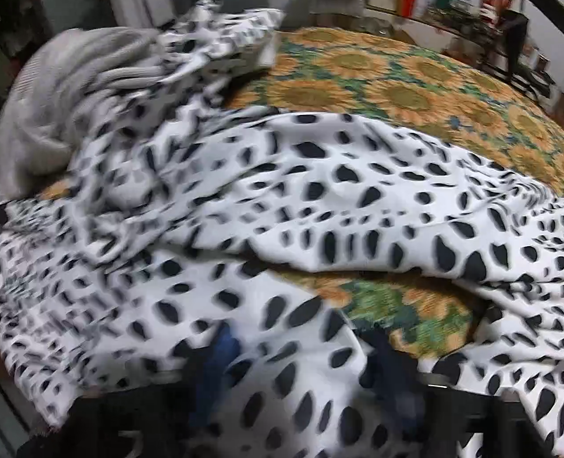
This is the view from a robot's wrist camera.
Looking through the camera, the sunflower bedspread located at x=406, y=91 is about 221 mm away.
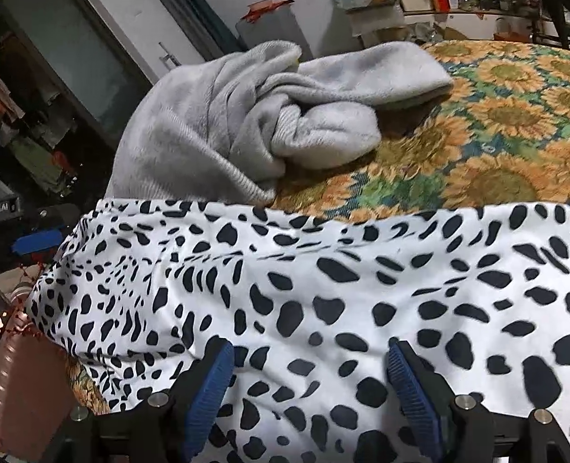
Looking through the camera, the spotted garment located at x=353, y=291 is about 130 mm away.
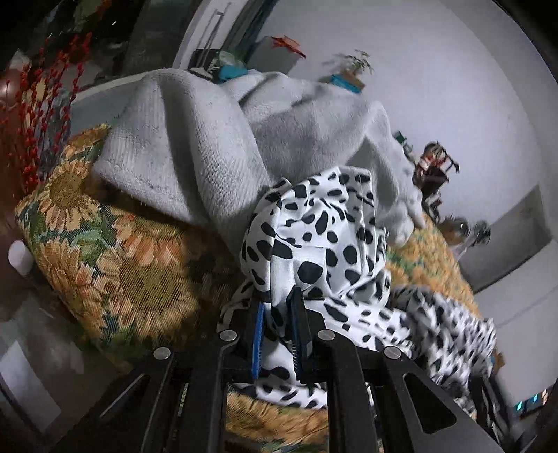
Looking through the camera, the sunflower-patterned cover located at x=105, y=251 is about 126 mm away.
